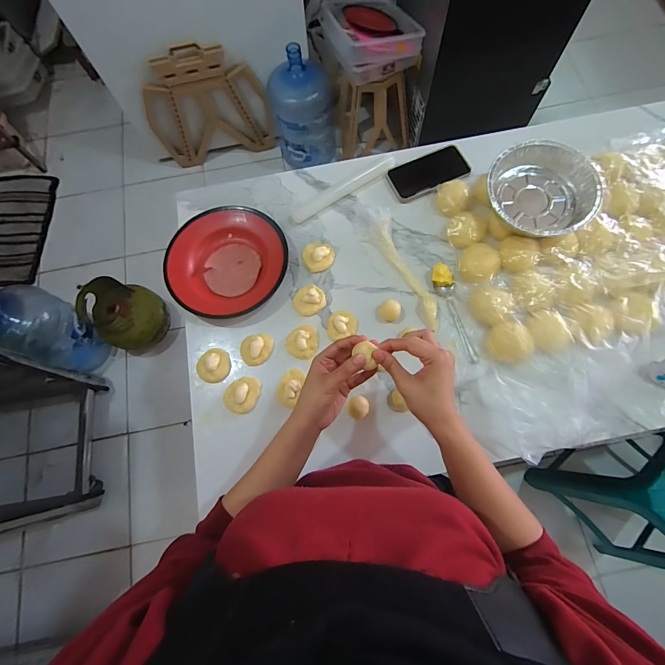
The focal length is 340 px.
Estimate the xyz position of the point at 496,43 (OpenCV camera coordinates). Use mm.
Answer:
(667, -1166, 1391)

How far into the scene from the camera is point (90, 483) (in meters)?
1.24

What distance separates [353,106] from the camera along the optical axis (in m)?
1.47

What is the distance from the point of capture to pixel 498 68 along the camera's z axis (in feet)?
4.78

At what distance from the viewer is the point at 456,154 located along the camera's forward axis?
660 mm

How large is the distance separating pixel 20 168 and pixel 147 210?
0.74m

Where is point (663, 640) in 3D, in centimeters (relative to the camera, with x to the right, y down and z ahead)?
(121.4, 113.2, 117.7)

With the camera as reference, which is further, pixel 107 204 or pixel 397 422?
pixel 107 204

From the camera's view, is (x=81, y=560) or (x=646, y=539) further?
(x=81, y=560)

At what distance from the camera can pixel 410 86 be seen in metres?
1.48

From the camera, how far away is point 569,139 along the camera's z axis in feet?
2.20

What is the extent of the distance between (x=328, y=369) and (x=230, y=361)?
0.743 feet

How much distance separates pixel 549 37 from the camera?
1.30 meters

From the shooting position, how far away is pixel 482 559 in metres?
0.23

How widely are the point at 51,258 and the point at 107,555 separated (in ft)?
4.35

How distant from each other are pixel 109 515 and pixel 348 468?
130.1cm

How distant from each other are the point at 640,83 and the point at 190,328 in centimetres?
273.2

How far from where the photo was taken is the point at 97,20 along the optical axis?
1219 mm

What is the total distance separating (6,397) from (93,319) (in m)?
0.48

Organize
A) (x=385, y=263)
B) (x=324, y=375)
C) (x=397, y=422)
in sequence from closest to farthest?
(x=324, y=375)
(x=397, y=422)
(x=385, y=263)

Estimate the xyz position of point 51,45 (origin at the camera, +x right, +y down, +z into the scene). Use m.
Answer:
(-1.542, -1.576, 1.959)

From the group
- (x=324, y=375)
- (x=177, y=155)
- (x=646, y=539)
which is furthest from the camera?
(x=177, y=155)

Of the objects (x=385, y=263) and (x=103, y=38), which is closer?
(x=385, y=263)
